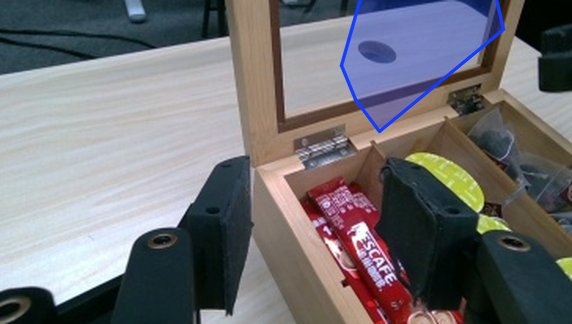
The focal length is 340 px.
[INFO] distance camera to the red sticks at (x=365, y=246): 0.19 m
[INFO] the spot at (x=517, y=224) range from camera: 0.22 m
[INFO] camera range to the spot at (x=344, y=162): 0.22 m
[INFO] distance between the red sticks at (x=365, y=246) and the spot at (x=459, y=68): 0.16 m
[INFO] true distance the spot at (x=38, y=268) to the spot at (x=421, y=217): 0.24 m
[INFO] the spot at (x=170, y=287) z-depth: 0.06 m
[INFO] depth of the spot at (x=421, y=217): 0.08 m
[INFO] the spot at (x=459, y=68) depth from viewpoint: 0.26 m
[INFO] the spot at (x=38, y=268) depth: 0.22 m
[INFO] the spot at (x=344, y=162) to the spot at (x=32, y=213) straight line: 0.22 m
